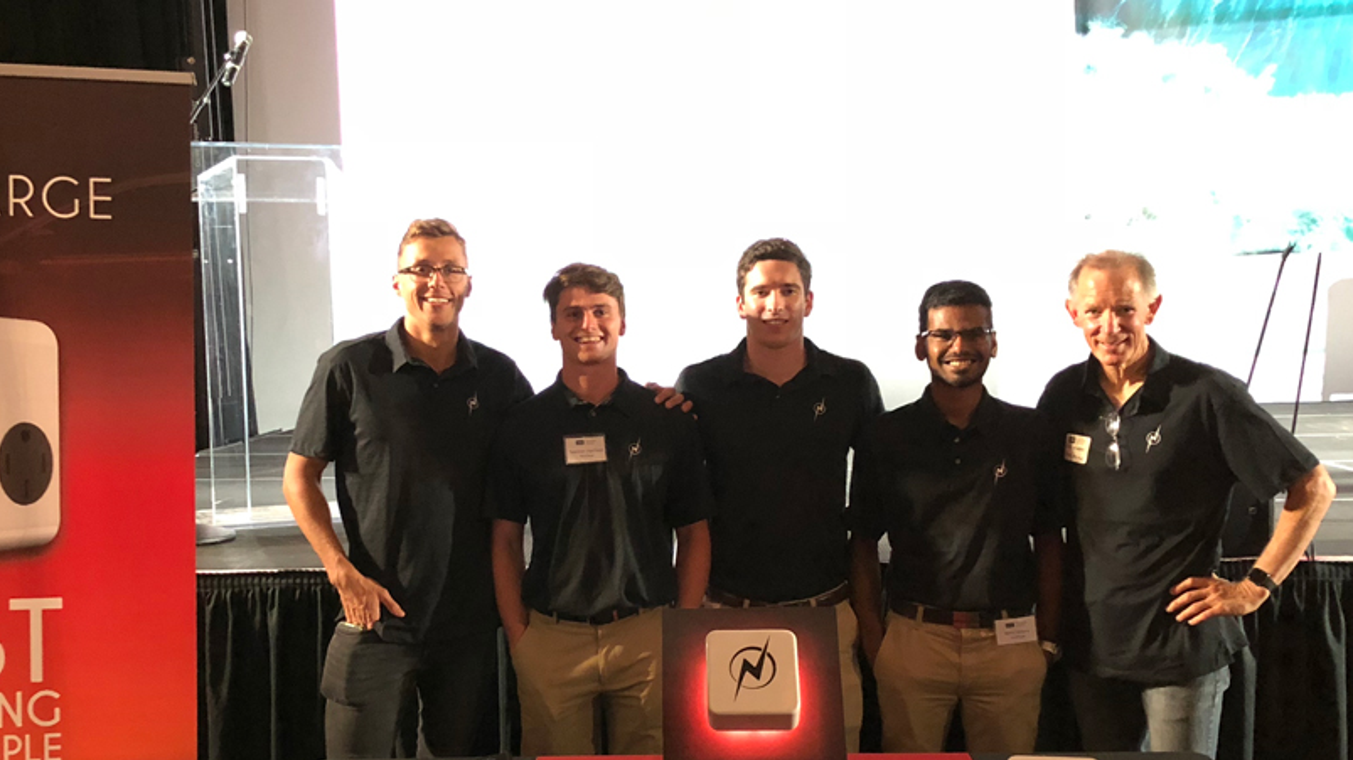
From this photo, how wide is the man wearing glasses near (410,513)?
I'd say 41 centimeters.
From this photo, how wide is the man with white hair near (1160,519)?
I'd say 52 centimeters.
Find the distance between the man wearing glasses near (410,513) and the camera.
About 306 centimeters from the camera.
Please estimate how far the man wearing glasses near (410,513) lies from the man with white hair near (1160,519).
They're about 152 centimeters apart.
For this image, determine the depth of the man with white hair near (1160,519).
About 295 centimeters.
